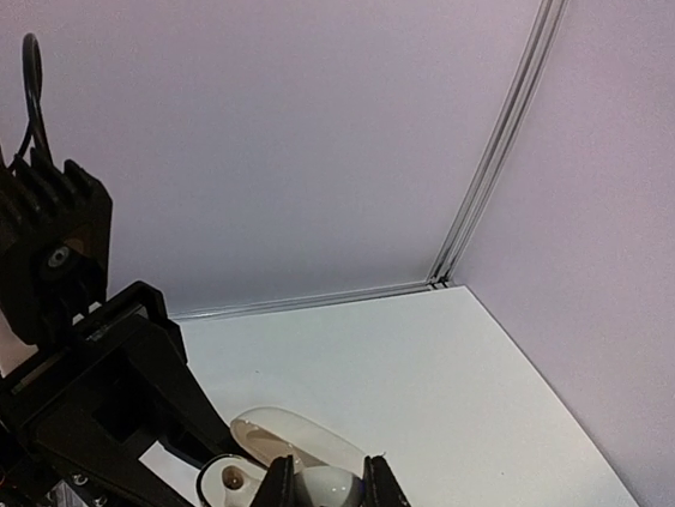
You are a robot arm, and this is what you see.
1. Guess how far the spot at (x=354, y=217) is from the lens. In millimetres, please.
658
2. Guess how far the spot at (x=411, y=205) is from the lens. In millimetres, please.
696
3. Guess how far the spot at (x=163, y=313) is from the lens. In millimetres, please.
168
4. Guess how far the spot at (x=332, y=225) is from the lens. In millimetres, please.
650
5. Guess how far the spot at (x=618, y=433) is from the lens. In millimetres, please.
497
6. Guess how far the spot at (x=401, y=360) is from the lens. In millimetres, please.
596
